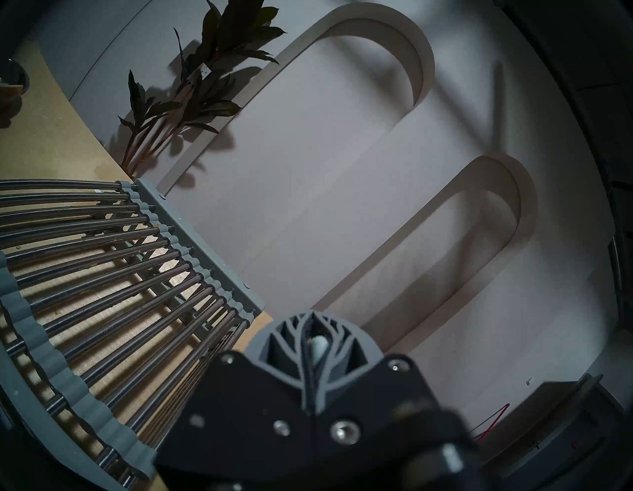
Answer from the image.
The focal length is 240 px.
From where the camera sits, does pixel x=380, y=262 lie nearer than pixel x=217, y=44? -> Nope.
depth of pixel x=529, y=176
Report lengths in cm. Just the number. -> 150
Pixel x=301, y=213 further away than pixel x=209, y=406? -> Yep.
